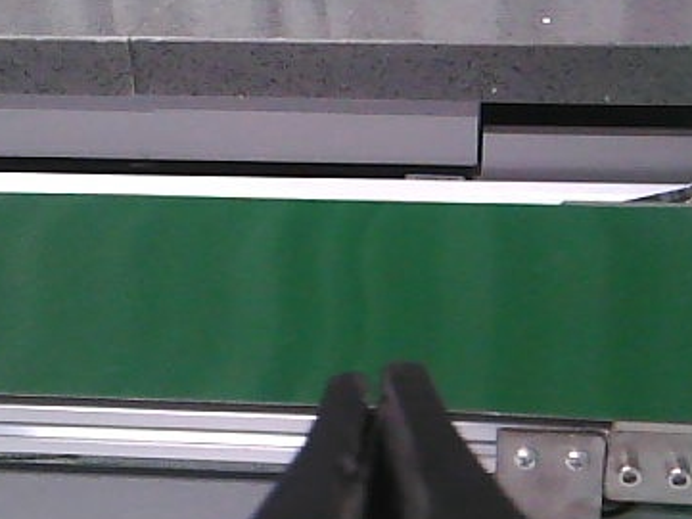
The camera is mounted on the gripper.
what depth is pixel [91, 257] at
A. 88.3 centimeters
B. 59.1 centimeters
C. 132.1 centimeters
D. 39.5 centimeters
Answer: D.
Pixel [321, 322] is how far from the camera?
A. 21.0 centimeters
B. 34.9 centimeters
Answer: B.
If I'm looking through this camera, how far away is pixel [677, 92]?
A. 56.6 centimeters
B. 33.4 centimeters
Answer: A.
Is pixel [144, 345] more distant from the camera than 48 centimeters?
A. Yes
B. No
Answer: B.
